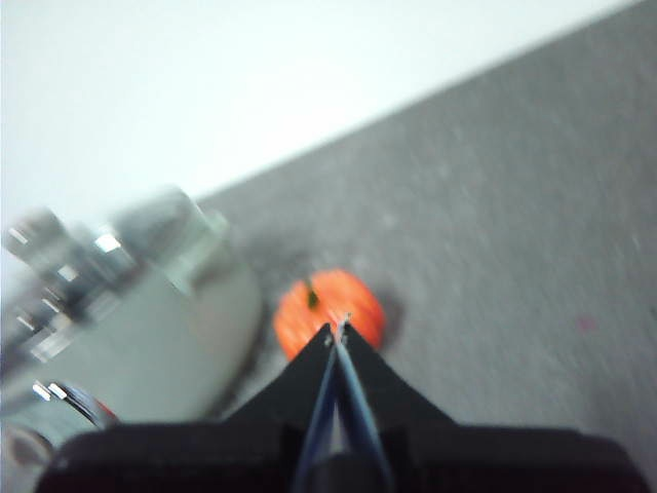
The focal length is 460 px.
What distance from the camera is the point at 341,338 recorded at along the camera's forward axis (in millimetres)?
116

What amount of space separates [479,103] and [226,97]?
438 mm

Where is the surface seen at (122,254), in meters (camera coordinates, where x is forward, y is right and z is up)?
(0.481, -0.222, -0.010)

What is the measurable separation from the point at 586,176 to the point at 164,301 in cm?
35.0

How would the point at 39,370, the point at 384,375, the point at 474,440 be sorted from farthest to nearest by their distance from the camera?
1. the point at 39,370
2. the point at 384,375
3. the point at 474,440

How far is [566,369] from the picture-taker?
26.1 cm

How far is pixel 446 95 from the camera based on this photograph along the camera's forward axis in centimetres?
70.0

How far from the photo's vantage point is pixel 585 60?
557 mm

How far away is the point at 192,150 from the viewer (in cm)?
89.7

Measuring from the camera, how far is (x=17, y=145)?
0.947 metres

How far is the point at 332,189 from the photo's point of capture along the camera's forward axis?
2.095ft

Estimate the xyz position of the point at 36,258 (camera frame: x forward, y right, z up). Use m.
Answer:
(0.374, -0.241, -0.011)

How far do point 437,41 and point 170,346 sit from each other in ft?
1.920

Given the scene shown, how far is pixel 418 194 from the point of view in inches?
19.92

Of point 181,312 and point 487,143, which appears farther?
point 487,143

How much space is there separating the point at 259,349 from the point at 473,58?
21.36 inches

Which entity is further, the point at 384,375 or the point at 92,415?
the point at 92,415

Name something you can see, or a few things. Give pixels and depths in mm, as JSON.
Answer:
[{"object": "dark grey table", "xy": [513, 205], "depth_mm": 403}, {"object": "pot", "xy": [134, 318], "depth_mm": 327}, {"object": "pumpkin", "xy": [329, 308], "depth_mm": 333}]
